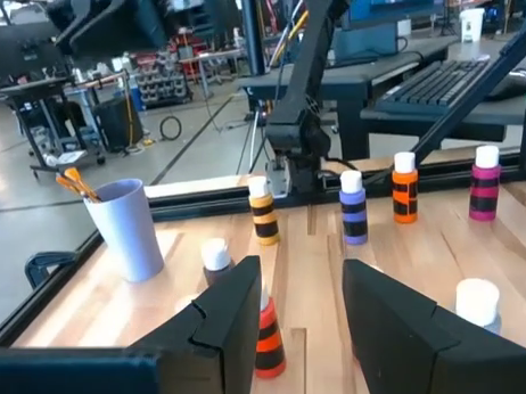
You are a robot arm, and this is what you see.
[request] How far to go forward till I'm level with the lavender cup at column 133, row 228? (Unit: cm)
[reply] 34.6
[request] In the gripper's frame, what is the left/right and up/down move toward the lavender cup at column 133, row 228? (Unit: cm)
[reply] left 18.8, then down 13.3
